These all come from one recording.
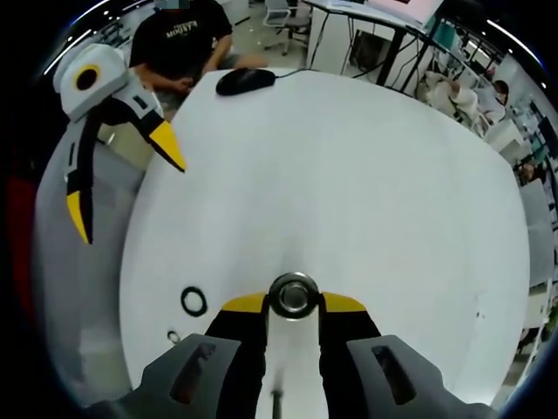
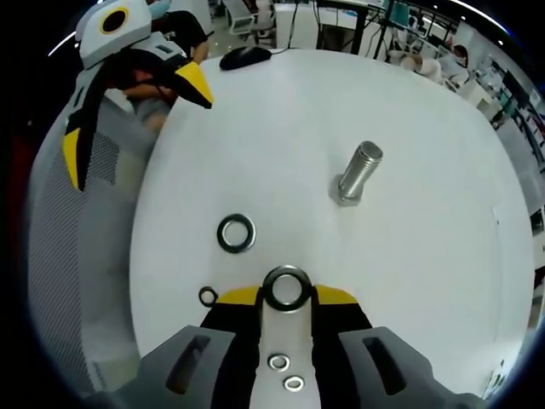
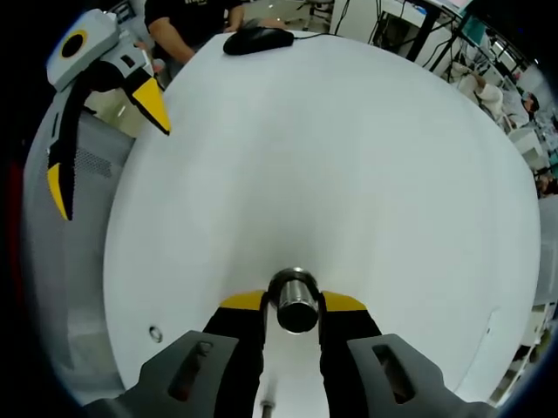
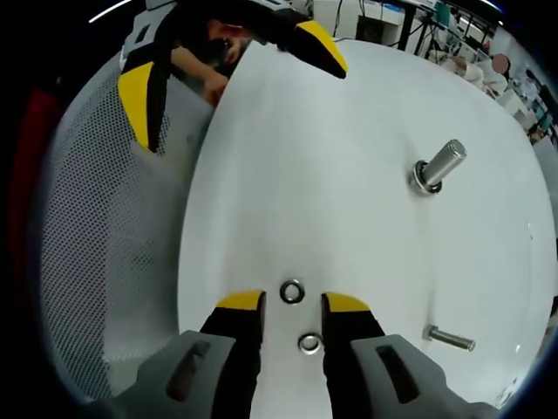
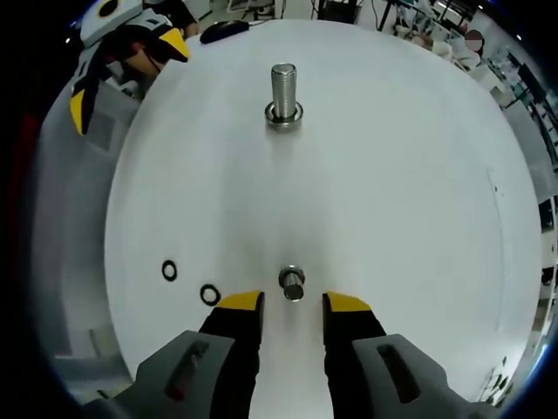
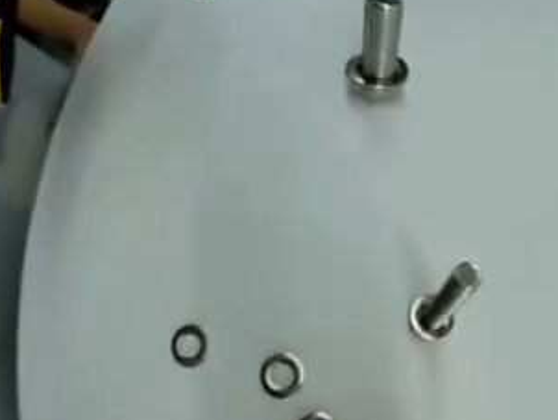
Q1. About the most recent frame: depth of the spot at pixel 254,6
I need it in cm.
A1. 30.2 cm

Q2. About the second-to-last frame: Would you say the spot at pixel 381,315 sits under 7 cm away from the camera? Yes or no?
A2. no

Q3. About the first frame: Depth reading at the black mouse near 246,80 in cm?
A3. 25.5 cm

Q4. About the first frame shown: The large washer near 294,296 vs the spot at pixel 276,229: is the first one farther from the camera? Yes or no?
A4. no

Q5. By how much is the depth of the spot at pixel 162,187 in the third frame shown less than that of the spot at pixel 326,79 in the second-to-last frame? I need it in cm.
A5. 3.0 cm

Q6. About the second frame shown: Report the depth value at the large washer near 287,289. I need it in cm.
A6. 13.7 cm

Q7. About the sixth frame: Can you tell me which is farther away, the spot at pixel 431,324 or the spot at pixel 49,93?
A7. the spot at pixel 49,93

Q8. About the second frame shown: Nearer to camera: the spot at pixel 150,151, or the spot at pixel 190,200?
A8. the spot at pixel 190,200

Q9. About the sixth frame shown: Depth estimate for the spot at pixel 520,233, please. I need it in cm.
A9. 16.9 cm

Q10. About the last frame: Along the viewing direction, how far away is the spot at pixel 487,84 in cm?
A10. 22.3 cm

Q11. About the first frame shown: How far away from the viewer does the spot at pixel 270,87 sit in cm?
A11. 28.2 cm

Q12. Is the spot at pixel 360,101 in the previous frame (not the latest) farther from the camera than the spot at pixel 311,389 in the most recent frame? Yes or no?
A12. yes

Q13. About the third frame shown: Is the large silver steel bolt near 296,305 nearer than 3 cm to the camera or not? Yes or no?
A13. no

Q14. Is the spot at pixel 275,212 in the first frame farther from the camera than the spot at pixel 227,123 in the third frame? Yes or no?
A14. yes

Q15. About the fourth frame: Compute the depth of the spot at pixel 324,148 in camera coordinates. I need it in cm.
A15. 17.0 cm

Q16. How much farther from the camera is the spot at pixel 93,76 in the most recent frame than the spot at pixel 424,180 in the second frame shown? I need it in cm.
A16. 12.4 cm

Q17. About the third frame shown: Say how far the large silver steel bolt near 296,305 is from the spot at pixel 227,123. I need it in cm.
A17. 17.6 cm

